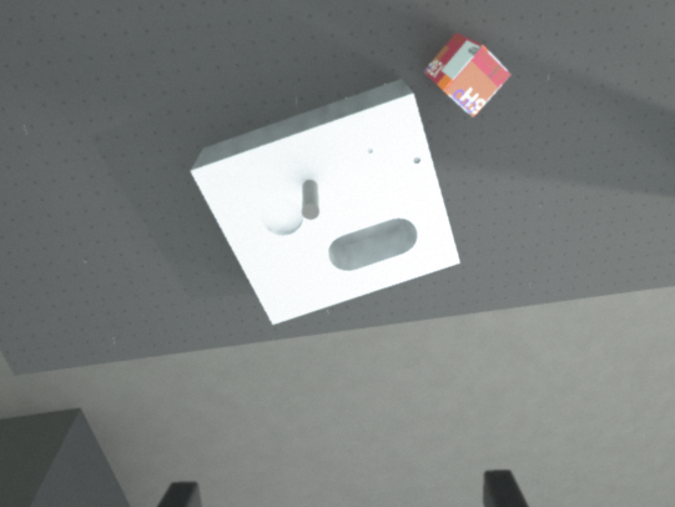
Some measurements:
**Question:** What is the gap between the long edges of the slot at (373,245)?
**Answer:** 1.6 inches

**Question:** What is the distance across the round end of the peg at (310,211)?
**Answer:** 0.6 inches

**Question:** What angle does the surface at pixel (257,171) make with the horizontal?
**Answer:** 0 degrees

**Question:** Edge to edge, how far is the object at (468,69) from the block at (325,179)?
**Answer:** 0.8 inches

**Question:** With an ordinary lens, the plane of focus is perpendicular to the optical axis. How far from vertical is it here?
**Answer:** 60 degrees

